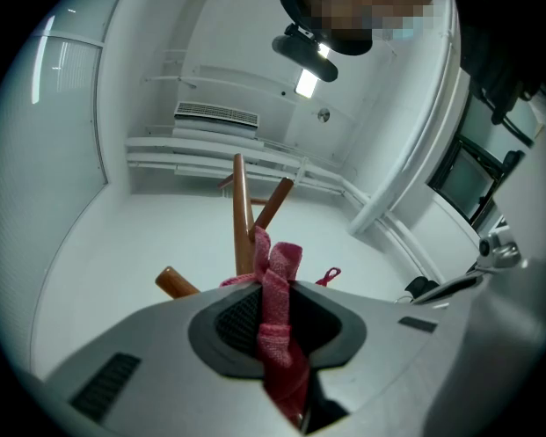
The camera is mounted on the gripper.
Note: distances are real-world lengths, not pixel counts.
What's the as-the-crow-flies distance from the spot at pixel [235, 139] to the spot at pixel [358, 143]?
approx. 1869 millimetres
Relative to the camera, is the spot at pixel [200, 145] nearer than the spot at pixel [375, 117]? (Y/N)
Y
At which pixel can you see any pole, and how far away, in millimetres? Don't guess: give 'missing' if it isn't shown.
[242, 218], 184 millimetres
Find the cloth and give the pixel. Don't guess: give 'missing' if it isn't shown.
[278, 317]
